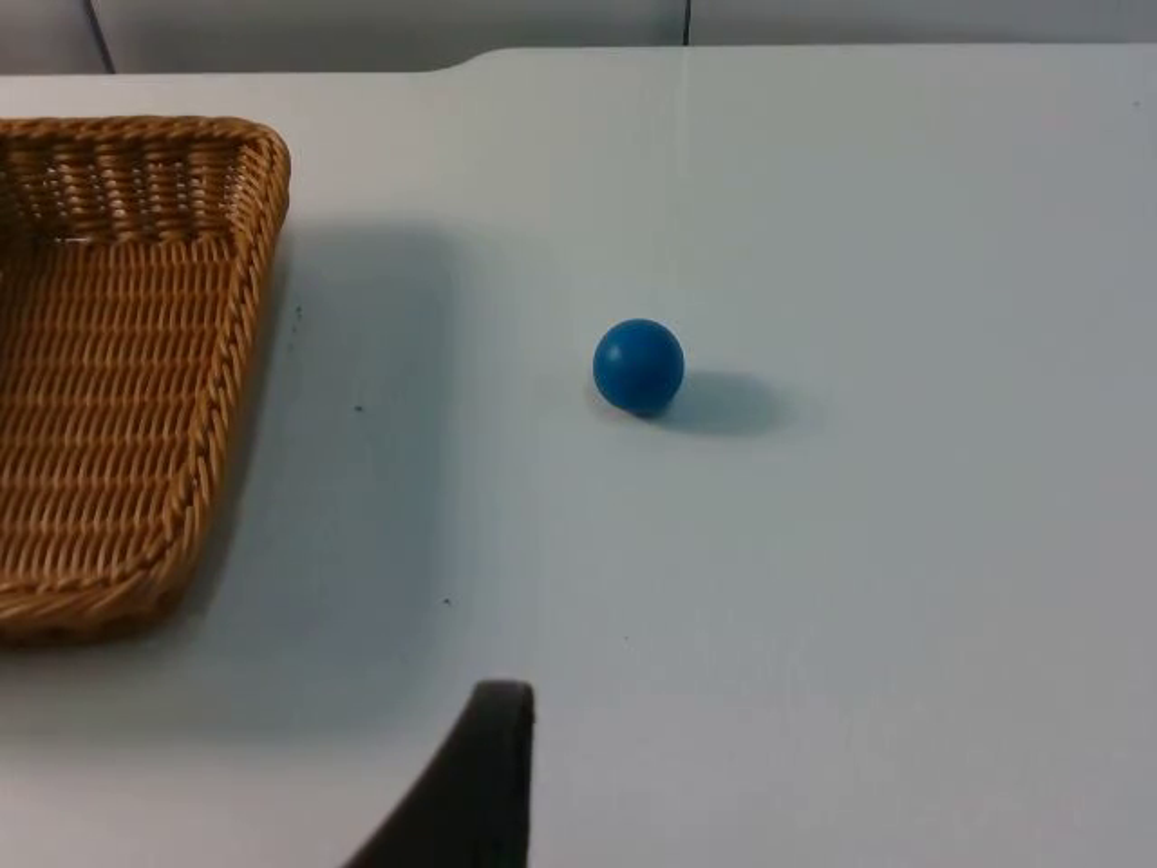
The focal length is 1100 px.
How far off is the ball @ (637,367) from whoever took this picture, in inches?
19.4 in.
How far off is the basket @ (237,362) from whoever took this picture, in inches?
18.9 in.
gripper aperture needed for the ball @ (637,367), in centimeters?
About 4.3 cm.
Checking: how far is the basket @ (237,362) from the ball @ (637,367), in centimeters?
Somewhere around 17.5 cm.
